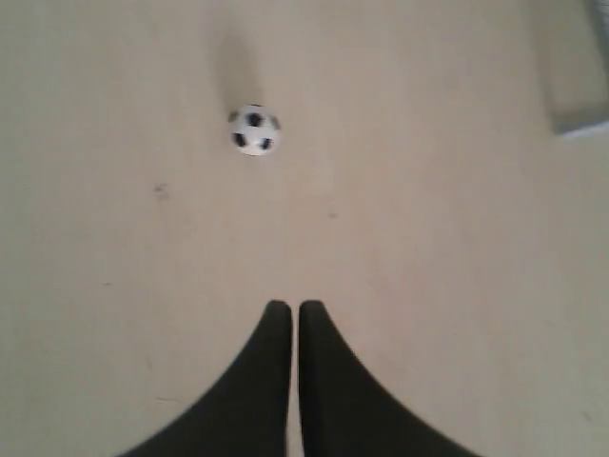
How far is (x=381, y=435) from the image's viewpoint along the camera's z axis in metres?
0.064

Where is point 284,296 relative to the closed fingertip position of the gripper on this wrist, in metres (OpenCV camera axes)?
(-0.013, 0.031, 0.217)

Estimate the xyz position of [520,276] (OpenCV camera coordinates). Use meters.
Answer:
(0.180, 0.056, 0.392)

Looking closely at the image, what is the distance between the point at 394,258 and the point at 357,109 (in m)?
0.120

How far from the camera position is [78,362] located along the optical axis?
0.981 feet

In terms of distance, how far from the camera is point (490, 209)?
15.42 inches

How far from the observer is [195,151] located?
1.089ft

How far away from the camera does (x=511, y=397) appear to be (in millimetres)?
376

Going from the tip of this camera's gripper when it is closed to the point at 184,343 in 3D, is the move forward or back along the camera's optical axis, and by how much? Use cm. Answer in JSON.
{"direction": "forward", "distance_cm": 19.6}

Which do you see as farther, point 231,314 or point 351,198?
point 351,198

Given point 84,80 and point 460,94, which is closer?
point 84,80

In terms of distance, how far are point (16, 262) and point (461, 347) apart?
1.053 feet

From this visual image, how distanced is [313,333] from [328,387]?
0.020m

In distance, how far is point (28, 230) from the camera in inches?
11.77

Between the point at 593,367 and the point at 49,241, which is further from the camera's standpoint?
the point at 593,367

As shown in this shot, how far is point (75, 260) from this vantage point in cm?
30.4

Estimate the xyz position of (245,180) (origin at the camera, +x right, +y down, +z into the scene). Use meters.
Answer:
(-0.042, -0.021, 0.339)

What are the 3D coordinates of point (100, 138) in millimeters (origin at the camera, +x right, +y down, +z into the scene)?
(-136, -47, 316)

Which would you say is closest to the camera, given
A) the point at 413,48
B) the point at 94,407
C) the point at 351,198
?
the point at 94,407

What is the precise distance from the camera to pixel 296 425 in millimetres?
330

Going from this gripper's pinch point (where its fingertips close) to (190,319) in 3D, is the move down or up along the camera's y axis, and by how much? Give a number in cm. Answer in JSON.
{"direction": "down", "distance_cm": 4.3}

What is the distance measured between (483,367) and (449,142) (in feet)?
0.596

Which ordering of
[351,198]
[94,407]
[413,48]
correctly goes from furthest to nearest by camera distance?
[413,48], [351,198], [94,407]

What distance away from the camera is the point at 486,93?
15.94 inches

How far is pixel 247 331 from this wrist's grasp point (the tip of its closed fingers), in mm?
218

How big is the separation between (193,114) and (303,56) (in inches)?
3.80

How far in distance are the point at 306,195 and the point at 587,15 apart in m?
0.333
